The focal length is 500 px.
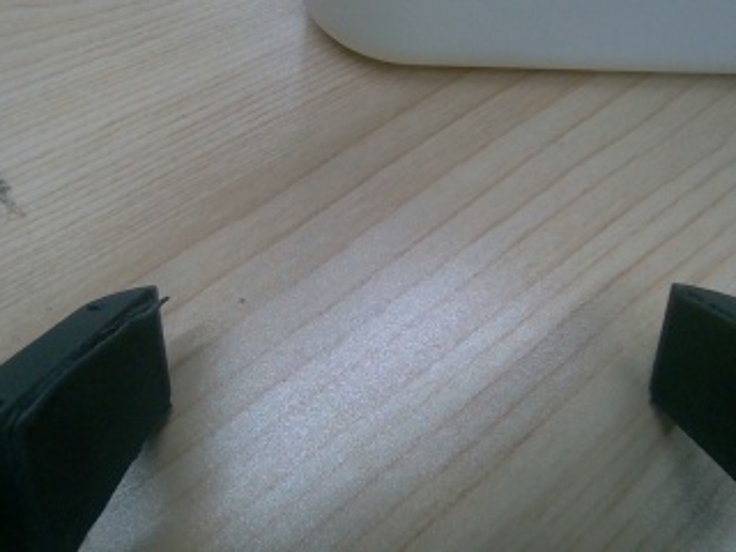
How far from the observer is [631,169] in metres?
0.121

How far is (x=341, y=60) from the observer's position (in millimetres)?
137

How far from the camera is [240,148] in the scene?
0.122 metres

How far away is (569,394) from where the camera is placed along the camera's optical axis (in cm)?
9.7

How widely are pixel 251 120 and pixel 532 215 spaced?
0.073 meters

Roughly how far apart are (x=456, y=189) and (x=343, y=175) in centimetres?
2.7

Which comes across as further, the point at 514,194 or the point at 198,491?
the point at 514,194

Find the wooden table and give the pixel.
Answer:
(353, 231)

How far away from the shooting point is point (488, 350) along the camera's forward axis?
10.1 cm

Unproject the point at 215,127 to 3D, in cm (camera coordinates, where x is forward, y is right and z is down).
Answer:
(12.5, -3.9, -3.8)

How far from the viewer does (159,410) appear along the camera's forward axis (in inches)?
3.52

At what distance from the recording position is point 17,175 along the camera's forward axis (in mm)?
118

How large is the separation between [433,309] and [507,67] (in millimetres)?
75

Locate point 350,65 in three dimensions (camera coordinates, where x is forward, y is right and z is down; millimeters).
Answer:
(136, -5, -57)

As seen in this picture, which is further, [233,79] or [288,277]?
[233,79]

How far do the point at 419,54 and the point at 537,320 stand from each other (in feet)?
0.258

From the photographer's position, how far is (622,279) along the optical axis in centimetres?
10.8

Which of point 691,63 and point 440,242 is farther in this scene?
point 691,63
